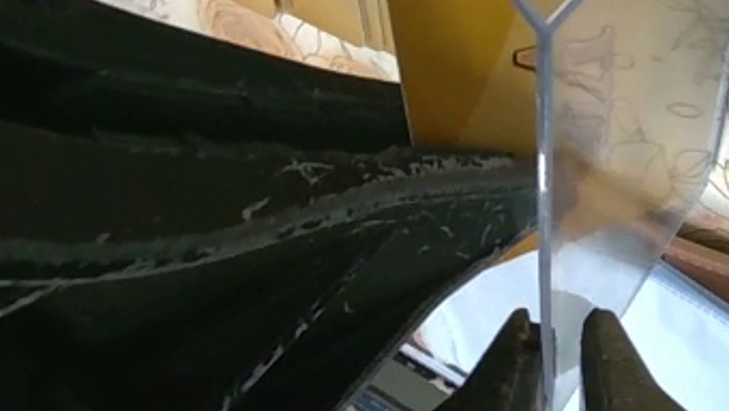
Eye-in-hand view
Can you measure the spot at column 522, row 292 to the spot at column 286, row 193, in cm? 14.6 cm
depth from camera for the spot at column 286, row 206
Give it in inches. 4.4 in
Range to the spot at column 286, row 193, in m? 0.114 m
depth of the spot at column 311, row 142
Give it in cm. 12.9 cm
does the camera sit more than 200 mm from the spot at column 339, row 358 No
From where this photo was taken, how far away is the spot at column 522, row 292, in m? 0.248 m
